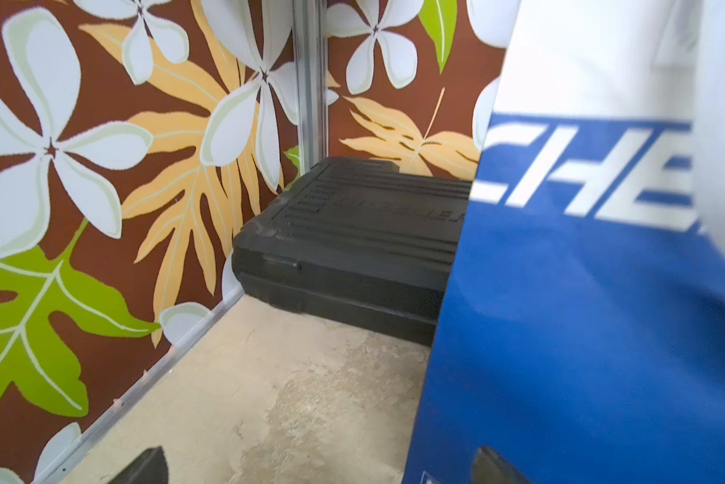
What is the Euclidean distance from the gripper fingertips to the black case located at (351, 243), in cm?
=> 22.9
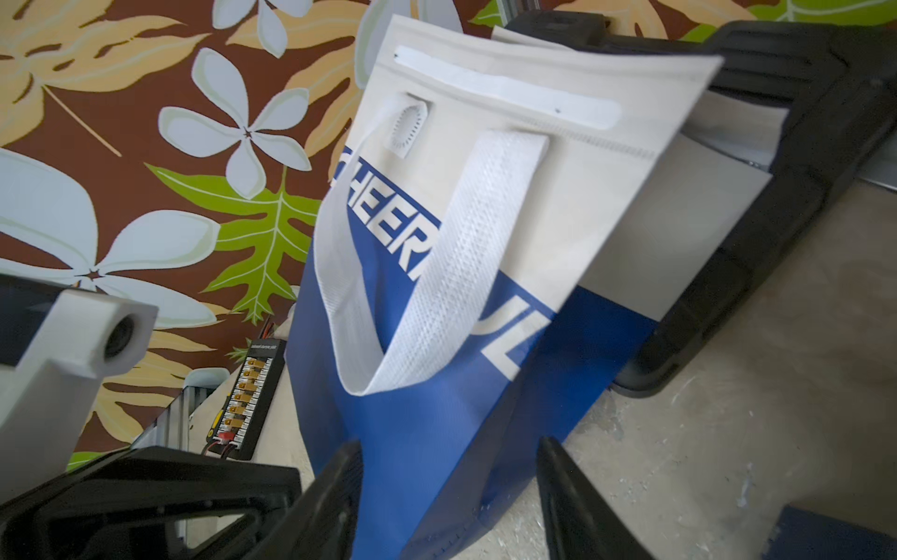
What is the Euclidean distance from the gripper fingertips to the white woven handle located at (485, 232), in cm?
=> 6.9
